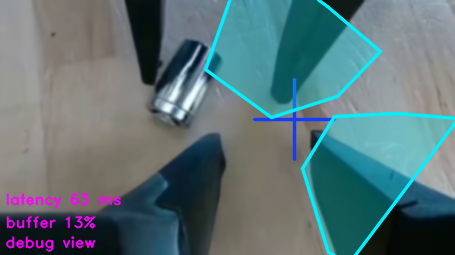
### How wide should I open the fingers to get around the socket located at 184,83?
about 1.6 cm

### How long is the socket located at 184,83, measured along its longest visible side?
about 2.9 cm

